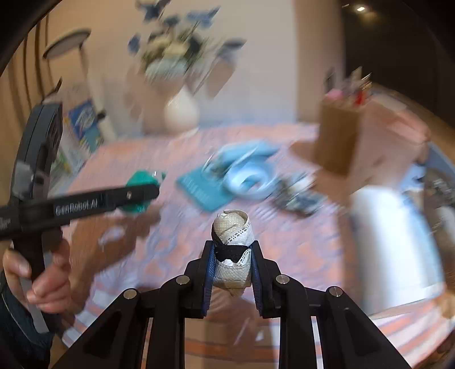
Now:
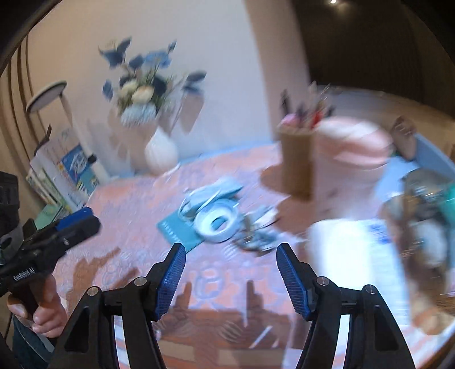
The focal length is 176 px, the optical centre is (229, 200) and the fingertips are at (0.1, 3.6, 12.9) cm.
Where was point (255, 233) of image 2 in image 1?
[295, 194]
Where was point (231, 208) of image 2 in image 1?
[267, 168]
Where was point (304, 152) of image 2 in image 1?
[345, 127]
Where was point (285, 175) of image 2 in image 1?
[319, 148]
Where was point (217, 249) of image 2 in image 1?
[251, 209]
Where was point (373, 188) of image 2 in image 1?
[408, 167]
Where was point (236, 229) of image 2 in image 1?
[272, 190]
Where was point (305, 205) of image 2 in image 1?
[339, 177]
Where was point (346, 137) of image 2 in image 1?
[397, 111]
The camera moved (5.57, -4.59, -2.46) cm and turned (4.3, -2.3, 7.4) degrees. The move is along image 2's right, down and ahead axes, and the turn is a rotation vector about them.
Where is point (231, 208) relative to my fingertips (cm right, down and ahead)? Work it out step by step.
In image 1: (267, 168)
Lens distortion: small
With the camera's turn undone = (267, 168) rotated by (-4.3, 2.3, -7.4) degrees = (270, 176)
Shift in x = 270 − 231 = 39 px
Pixels from centre = 270 − 229 = 41 px
Depth = (focal length × move right − pixels from centre × move ahead) / shift = (176 × 5.57 − 41 × (-2.46)) / 39 = (980.32 − (-100.86)) / 39 = 1081.18 / 39 = 27.7 cm
Right of the camera = (x − centre x) × depth / focal length = (231 − 229) × 27.7 / 176 = 0.3 cm
Down from the camera = (y − centre y) × depth / focal length = (208 − 200) × 27.7 / 176 = 1.3 cm
From the fingertips = (right, down, depth) − fingertips = (0.3, 1.3, 27.7) − (0.1, 3.6, 12.9) = (0.2, -2.3, 14.8) cm
Between the fingers? no
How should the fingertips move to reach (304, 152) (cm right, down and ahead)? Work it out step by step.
In image 1: (345, 127)
Lens distortion: too large to triangulate
Depth by eye ≈ 21.6 cm
Right of the camera ≈ 10.2 cm
Down from the camera ≈ -6.6 cm
From the fingertips = (right, down, depth) − fingertips = (10.2, -6.6, 21.6) − (0.1, 3.6, 12.9) = (10.1, -10.2, 8.7) cm
Between the fingers? no
